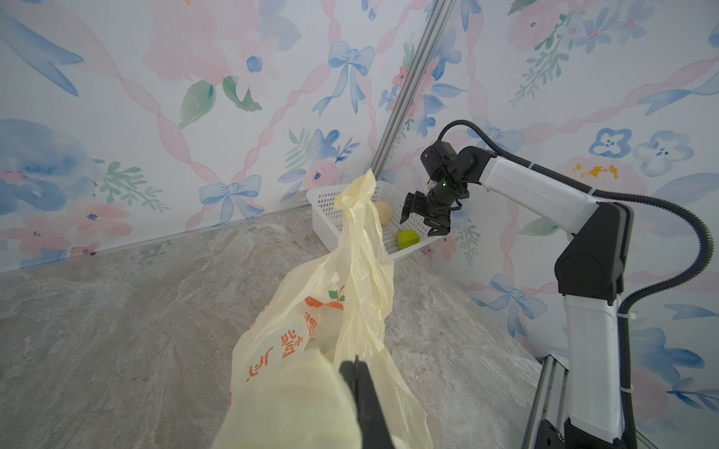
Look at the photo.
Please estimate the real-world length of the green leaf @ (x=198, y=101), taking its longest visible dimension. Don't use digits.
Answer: Eight centimetres.
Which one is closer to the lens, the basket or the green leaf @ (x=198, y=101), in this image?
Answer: The green leaf.
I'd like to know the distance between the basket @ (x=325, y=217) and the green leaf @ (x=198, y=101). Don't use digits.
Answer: Thirty-two centimetres.
